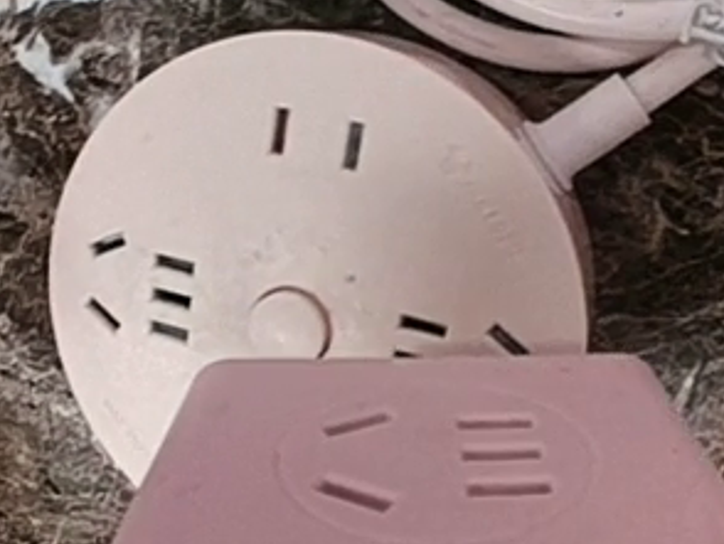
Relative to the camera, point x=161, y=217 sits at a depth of 0.145 m.
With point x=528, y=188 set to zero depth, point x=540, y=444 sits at -0.045 m.
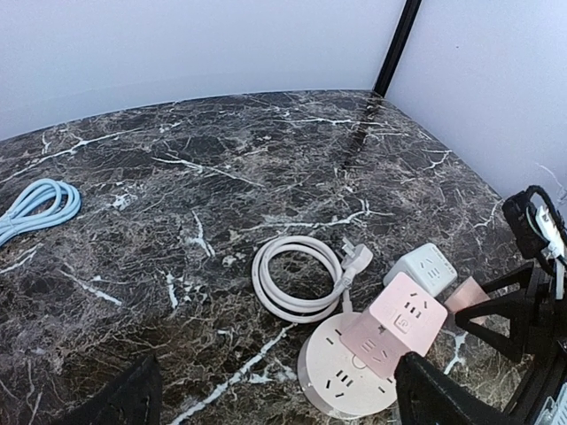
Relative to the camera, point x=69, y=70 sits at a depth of 0.405 m.
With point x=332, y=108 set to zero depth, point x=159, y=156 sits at -0.222 m.
